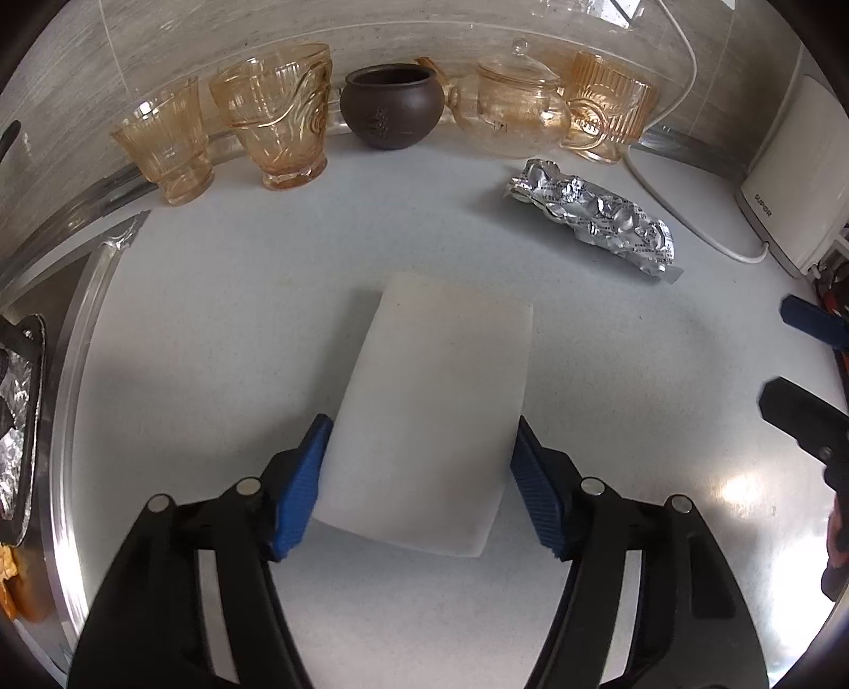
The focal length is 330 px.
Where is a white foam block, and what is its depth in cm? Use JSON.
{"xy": [417, 460], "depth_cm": 10.0}
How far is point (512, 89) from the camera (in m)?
0.165
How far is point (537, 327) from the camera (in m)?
0.144
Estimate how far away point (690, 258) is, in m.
0.172
